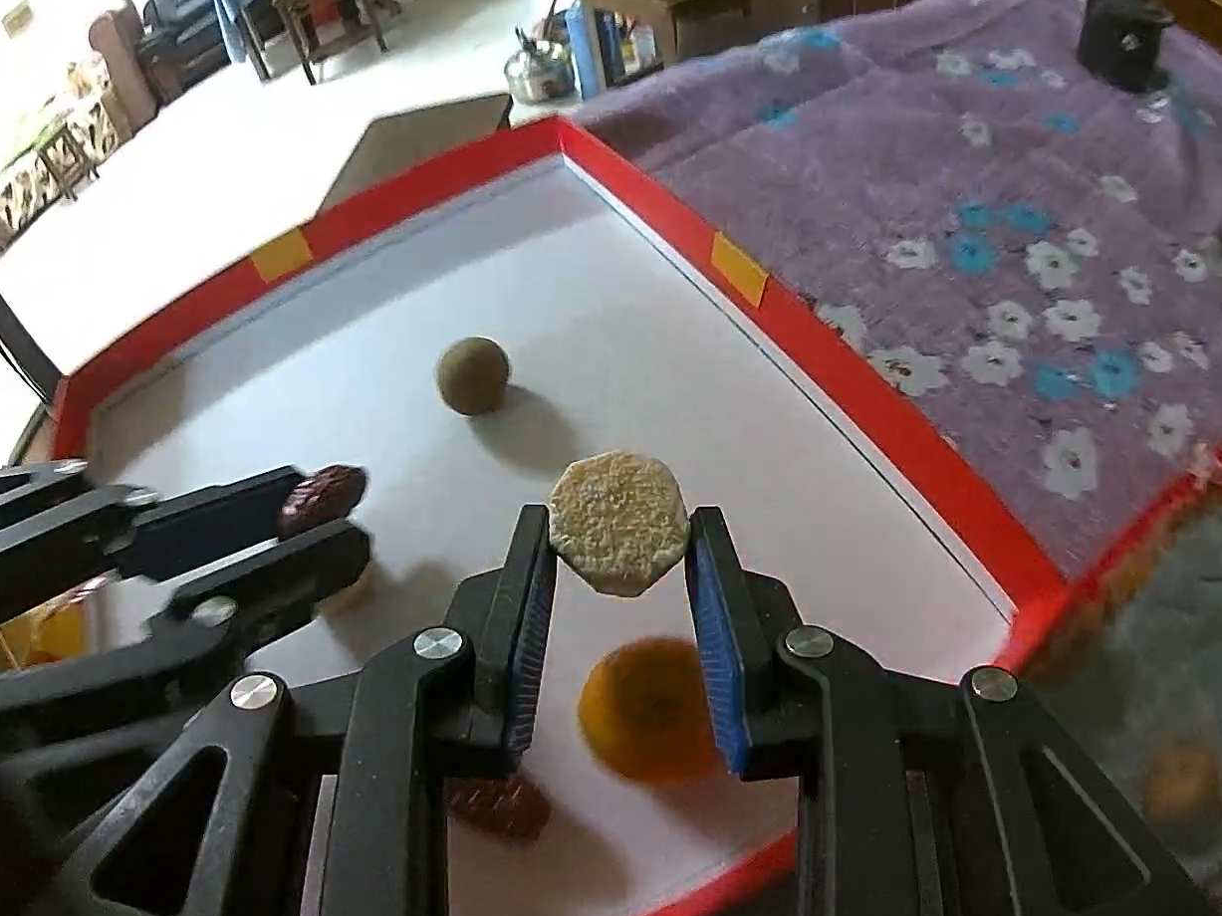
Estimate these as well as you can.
**Which direction should the brown ball at (473, 370) be pushed, away from the camera or toward the camera, so it ends up the same distance from the lens as the orange at (644, 712)?**
toward the camera

**Suppose the lens is sharp at the distance of the brown ball at (473, 370). Is the orange at (644, 712) blurry from being in front of the focus or behind the focus?**
in front of the focus

**If y counts upward from the bottom of the image, does max(y of the brown ball at (473, 370), y of the orange at (644, 712)) equal the y of the brown ball at (473, 370)?**
yes

**If the photo is cropped starting at the lower edge, would the orange at (644, 712) be removed before the brown ball at (473, 370)?**
yes

